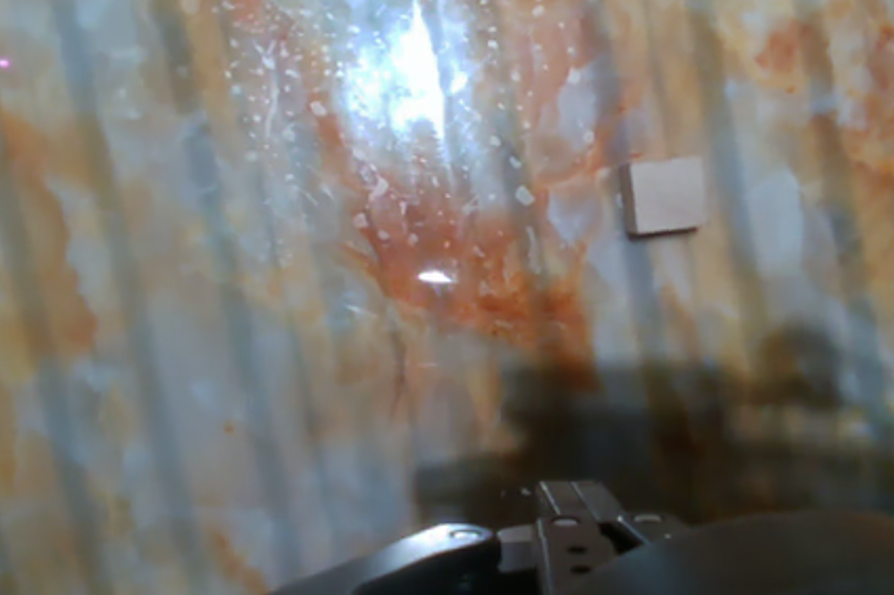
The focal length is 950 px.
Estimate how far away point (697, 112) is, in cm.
41.6
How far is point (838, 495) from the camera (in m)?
0.429
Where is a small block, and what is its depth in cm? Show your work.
Location: (663, 183)
Edge pixels: (625, 196), (705, 196)
Size in the image = 705 - 625 = 80 px
Physical size ≈ 3.3 cm
Distance from the camera = focal length * physical size / size in the image = 950 * 3.3 / 80 = 39.2 cm
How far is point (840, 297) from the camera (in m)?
0.421
